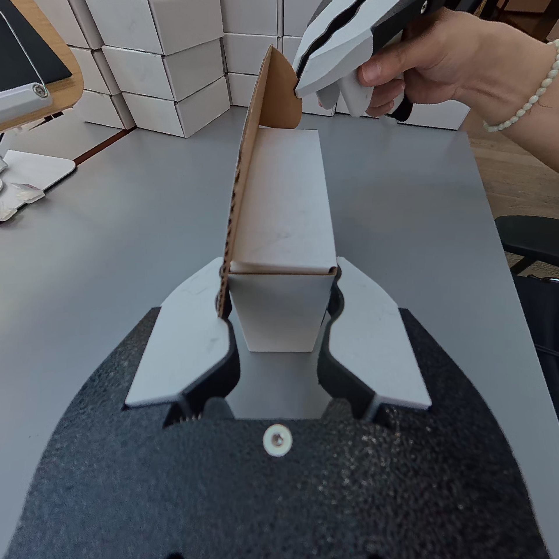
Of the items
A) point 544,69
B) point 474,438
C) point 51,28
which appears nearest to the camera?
point 474,438

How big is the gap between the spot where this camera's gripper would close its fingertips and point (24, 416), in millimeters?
207

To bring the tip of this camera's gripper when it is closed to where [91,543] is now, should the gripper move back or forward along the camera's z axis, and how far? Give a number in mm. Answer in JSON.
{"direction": "back", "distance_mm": 106}

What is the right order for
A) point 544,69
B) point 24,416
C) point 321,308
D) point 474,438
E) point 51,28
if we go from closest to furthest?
point 474,438, point 321,308, point 24,416, point 544,69, point 51,28

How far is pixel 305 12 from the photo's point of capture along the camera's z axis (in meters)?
0.366

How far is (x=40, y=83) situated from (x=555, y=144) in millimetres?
535

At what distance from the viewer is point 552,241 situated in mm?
313

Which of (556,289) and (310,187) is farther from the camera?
(556,289)

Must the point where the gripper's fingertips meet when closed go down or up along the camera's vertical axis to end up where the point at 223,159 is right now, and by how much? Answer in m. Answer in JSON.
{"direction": "up", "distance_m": 0.180}

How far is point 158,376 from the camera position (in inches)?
2.58

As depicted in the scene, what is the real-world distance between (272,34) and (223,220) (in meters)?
0.360

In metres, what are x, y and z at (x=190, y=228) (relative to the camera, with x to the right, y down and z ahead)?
(-0.106, -0.061, 0.278)

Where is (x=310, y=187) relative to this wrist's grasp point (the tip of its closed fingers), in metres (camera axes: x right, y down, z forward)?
(0.020, -0.046, 0.000)

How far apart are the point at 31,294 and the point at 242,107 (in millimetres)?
493

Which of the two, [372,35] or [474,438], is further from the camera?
[372,35]

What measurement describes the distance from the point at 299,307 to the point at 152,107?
0.450 meters

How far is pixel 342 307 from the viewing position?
3.54 inches

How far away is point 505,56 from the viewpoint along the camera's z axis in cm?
19.5

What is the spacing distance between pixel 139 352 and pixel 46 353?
0.191 m

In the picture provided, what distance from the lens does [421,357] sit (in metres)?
0.071

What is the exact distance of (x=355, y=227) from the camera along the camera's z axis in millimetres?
280

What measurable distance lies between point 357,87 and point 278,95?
0.216 feet

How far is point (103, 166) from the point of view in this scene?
1.171ft

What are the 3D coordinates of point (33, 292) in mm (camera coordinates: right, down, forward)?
(-234, 13, 223)

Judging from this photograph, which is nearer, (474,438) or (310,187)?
(474,438)

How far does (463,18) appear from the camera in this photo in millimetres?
180

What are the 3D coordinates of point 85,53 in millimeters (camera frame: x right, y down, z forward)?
(-285, -331, 344)
